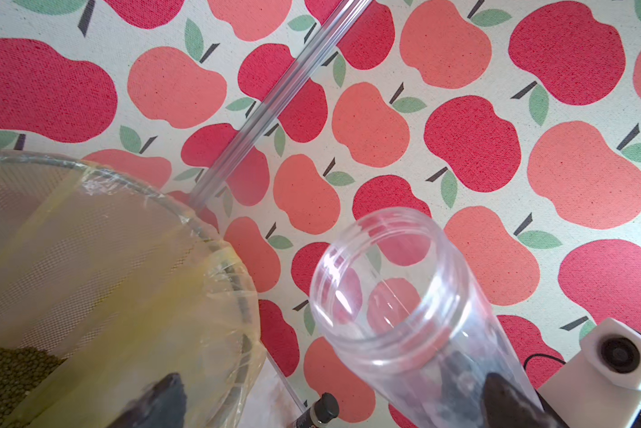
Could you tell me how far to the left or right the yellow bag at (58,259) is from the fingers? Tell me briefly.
Roughly 26 centimetres left for the yellow bag.
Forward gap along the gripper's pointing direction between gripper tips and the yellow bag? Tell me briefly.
About 17 centimetres.
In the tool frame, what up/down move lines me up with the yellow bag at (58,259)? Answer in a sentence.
Move the gripper 8 centimetres down.
